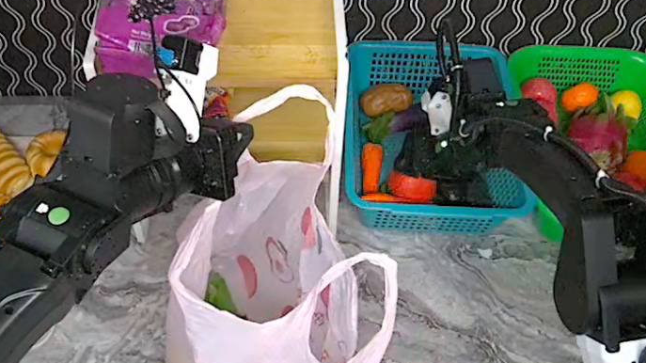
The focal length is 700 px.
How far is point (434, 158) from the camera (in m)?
0.967
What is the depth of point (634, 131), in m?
1.174
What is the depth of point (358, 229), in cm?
106.7
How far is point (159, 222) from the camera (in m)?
1.066
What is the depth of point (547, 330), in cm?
96.0
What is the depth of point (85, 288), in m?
0.535
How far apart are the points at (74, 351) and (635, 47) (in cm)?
101.7
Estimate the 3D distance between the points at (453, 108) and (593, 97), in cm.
42.3
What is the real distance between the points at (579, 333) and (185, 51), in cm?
44.2
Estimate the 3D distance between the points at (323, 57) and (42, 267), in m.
0.436
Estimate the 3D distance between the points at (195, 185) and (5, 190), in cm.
56.2
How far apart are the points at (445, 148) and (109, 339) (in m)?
0.521
